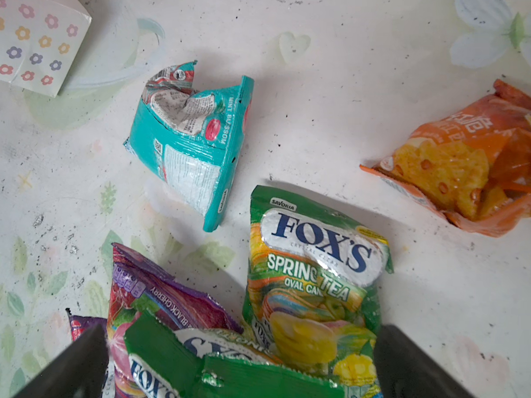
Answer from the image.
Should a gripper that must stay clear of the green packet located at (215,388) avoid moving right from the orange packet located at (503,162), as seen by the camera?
no
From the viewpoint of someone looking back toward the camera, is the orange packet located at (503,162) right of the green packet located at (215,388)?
no
